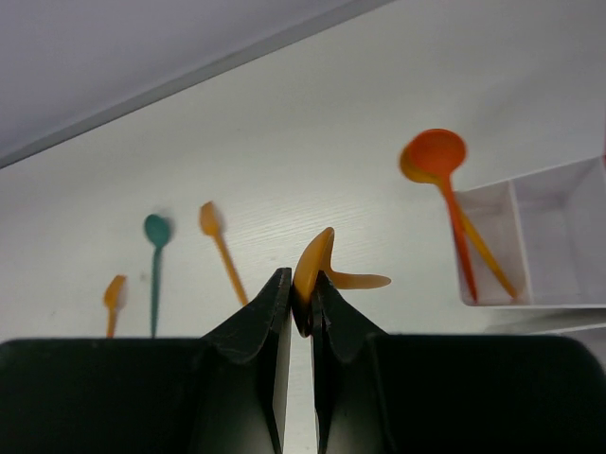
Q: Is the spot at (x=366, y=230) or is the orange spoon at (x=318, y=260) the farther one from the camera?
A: spot at (x=366, y=230)
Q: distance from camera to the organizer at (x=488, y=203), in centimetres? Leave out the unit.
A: 33.7
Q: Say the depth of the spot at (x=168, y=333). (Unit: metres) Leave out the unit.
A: 0.486
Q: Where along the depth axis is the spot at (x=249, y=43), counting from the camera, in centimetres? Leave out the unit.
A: 50.3
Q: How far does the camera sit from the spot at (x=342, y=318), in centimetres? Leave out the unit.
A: 9.3
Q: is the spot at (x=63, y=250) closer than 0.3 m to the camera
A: Nope.
